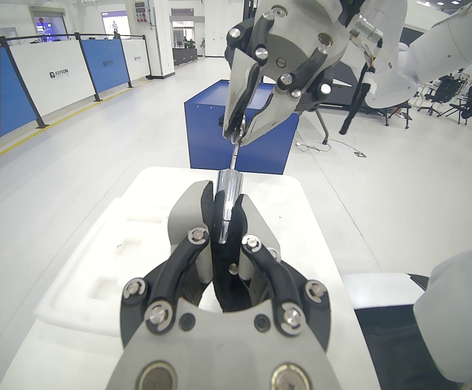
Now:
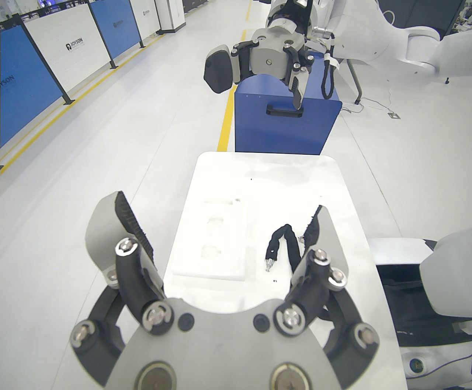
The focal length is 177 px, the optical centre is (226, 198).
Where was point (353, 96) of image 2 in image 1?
[321, 138]
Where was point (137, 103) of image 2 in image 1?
[112, 132]
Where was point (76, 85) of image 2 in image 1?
[54, 111]
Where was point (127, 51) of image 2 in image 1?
[114, 88]
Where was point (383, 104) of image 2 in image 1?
[349, 144]
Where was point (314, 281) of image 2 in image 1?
on the gripper
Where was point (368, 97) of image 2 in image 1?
[334, 139]
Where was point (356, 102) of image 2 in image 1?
[324, 143]
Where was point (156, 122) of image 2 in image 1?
[127, 150]
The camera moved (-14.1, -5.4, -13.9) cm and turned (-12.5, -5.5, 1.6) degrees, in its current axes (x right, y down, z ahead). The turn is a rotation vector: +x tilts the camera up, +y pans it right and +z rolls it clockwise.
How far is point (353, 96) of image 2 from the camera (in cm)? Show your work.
Match in image 1: (321, 138)
Lens distortion: too large to triangulate
Estimated depth ≈ 224.9 cm
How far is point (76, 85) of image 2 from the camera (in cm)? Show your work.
Match in image 1: (54, 111)
Lens distortion: too large to triangulate
Estimated depth ≈ 270.2 cm
